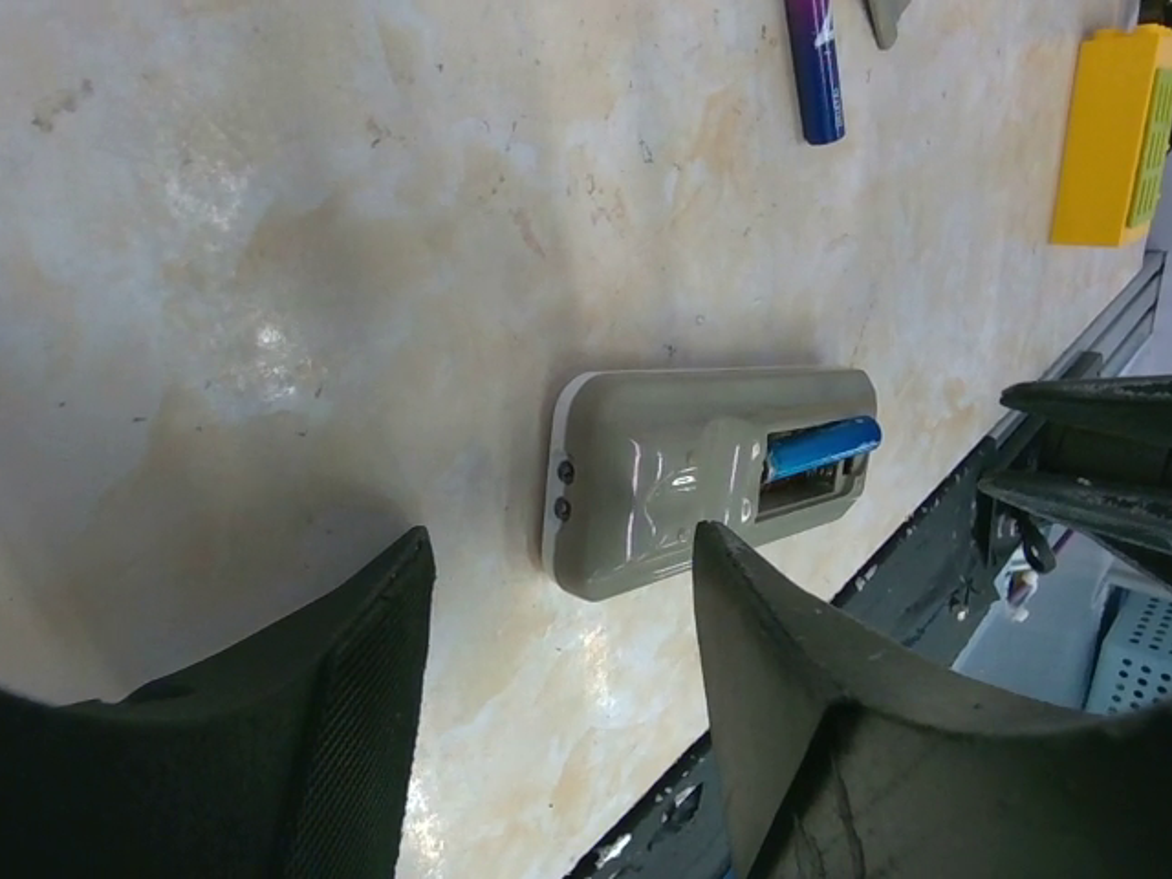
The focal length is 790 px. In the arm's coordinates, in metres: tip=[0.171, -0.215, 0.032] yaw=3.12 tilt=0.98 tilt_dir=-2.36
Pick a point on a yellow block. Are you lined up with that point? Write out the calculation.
Yellow block: pixel (1128, 59)
Going straight down, the gripper lands at: (490, 515)
Gap right in the image ≈ 0.373 m
Gap up in the image ≈ 0.143 m
Image right, in the arm's axes = (cos(yaw), sin(yaw)) = (cos(3.12), sin(3.12)) = (-1.000, 0.022)
Image up, in the arm's axes = (-sin(yaw), cos(yaw)) = (-0.022, -1.000)
Move = gap right · image right + gap up · image up = 0.373 · (-1.000, 0.022) + 0.143 · (-0.022, -1.000) = (-0.376, -0.135) m
Target = tip + move = (0.171, -0.215) + (-0.376, -0.135) = (-0.205, -0.350) m
Distance to move = √((-0.376)² + (-0.135)²) = 0.400 m
Lined up (within 0.02 m)? 0.400 ≥ 0.02, so no
